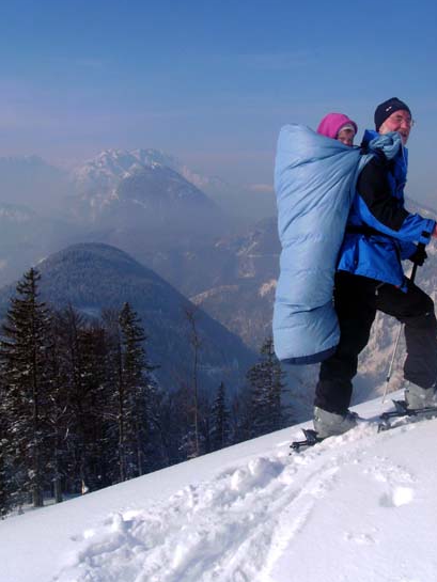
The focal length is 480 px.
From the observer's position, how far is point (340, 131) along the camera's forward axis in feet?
13.4

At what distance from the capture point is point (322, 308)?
407cm

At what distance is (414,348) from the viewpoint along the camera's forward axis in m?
4.58

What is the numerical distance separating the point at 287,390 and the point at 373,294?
28.8 m

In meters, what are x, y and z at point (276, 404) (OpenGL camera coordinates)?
(4.21, -8.25, -35.12)

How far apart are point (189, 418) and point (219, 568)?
40578 mm

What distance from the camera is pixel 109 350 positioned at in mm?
28179

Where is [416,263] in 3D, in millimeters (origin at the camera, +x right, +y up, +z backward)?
(1914, 269, -4621)

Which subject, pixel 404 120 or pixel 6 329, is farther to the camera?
pixel 6 329

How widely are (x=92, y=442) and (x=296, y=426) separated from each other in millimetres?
24055

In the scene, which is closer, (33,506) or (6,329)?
(6,329)

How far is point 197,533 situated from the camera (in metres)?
2.75

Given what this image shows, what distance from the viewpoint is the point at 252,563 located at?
2401mm

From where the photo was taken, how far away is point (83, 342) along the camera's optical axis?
25.0m

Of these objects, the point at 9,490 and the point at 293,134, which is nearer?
the point at 293,134

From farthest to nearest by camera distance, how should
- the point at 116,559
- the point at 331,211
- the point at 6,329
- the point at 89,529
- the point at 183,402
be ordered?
the point at 183,402 > the point at 6,329 > the point at 331,211 > the point at 89,529 > the point at 116,559

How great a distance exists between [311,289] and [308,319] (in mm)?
256

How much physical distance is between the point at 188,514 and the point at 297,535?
2.63 ft

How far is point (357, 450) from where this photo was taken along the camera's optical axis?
146 inches

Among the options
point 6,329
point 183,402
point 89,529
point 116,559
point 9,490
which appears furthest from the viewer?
point 183,402

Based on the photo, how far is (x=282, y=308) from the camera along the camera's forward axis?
4230 millimetres

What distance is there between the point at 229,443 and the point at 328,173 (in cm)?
3909

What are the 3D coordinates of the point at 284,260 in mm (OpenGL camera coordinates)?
(591, 277, -4268)
